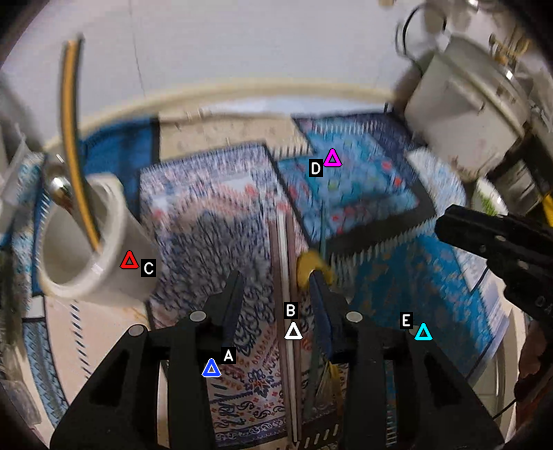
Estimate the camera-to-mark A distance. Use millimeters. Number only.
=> 148
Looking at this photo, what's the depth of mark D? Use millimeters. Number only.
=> 282
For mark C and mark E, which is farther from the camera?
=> mark C
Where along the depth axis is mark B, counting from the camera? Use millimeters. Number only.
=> 174
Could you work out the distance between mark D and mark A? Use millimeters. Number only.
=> 289
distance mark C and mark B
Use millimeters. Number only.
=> 147
